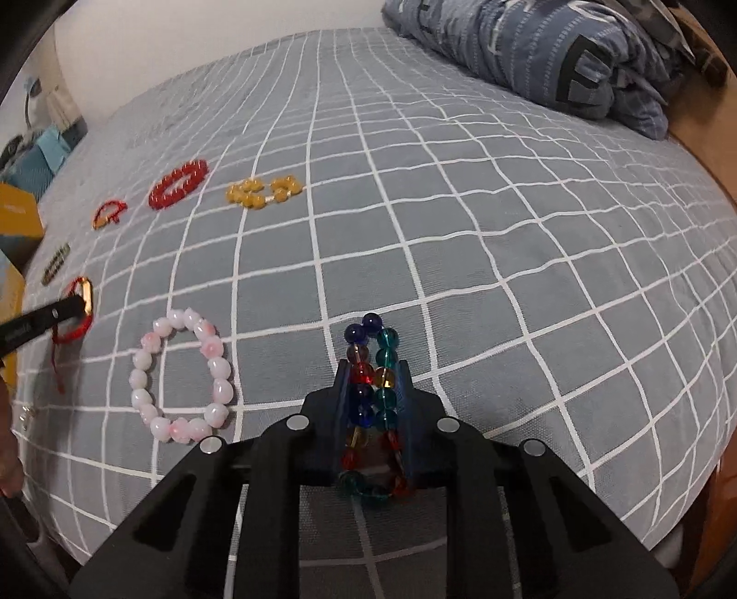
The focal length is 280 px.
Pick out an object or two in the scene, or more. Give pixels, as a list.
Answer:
- pink bead bracelet [182,375]
- multicoloured glass bead bracelet [373,363]

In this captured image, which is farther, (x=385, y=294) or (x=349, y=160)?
(x=349, y=160)

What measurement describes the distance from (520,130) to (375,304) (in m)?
0.26

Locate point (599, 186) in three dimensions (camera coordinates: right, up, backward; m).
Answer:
(0.201, 0.102, -0.181)

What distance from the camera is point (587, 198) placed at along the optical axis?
17.2cm

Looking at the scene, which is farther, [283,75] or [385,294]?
[283,75]

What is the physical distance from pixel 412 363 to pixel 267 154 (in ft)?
0.76

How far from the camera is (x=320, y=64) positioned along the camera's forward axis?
0.53 m

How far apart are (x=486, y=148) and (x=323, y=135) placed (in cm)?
15.6

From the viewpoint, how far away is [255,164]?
0.729 ft

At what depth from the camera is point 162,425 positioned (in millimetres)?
99

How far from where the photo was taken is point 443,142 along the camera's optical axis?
8.64 inches

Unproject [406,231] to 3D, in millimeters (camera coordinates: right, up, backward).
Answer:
(18, 40, -164)

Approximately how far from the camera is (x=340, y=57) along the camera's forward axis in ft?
1.82

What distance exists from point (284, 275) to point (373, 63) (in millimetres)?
641

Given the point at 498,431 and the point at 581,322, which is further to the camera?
the point at 581,322

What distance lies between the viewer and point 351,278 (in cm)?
14.9

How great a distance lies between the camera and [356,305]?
0.460 feet
